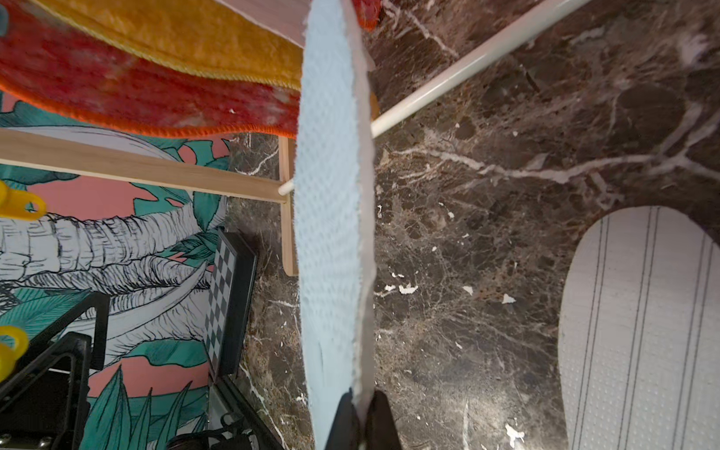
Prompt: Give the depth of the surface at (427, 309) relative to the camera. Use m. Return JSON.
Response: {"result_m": 0.242}

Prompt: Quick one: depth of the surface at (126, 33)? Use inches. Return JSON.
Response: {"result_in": 6.1}

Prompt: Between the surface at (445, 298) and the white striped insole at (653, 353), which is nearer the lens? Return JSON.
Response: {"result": "white striped insole at (653, 353)"}

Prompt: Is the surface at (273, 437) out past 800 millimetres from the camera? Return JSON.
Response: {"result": false}

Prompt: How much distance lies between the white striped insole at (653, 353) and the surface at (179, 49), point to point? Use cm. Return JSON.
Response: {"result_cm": 28.8}

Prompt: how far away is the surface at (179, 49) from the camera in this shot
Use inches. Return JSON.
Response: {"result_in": 6.7}

